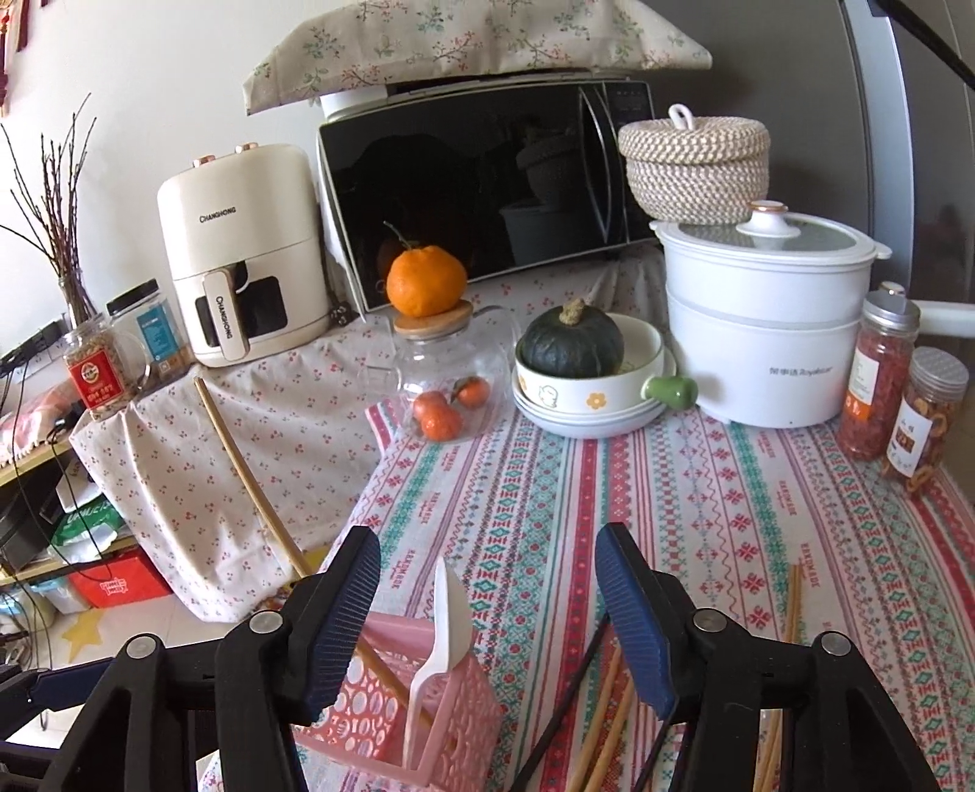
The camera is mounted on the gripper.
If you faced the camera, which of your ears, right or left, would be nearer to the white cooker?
left
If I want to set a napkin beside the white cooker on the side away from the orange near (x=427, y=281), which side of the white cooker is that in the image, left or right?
right
